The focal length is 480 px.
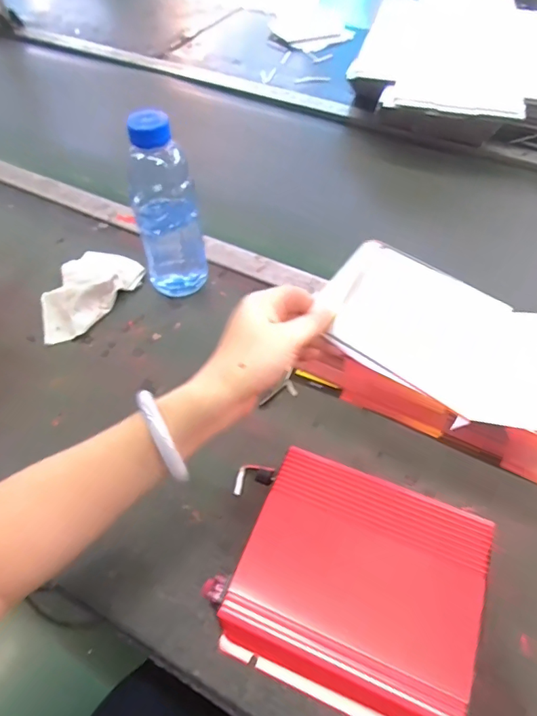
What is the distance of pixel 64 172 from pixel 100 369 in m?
1.174

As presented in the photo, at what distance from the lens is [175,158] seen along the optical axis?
0.484 m

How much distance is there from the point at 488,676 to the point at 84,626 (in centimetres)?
86.3

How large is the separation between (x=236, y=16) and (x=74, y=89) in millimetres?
480

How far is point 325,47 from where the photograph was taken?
1.010 m

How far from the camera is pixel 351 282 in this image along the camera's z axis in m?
0.392

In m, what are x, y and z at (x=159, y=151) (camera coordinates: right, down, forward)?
(-0.107, -0.202, 0.468)

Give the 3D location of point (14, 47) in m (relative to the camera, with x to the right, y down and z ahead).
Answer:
(-0.586, -0.718, 1.104)

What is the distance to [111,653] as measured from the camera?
975 mm

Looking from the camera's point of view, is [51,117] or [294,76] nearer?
[294,76]

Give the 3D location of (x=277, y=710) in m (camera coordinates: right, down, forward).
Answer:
(0.007, 0.258, 0.351)

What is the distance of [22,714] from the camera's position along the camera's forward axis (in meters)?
0.926

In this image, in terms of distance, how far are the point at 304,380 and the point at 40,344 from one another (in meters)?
0.305

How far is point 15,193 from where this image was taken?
717 mm

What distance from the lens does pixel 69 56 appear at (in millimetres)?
1186

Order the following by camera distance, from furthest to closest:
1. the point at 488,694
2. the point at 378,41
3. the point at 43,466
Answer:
the point at 378,41, the point at 488,694, the point at 43,466

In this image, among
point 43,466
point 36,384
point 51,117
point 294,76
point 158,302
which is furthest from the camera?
point 51,117

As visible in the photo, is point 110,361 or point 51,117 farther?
point 51,117

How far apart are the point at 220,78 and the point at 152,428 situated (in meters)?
0.838

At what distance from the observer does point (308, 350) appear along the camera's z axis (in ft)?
1.312

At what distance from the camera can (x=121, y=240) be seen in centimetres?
64.9

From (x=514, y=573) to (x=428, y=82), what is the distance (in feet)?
2.340

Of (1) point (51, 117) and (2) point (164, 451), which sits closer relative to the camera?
(2) point (164, 451)
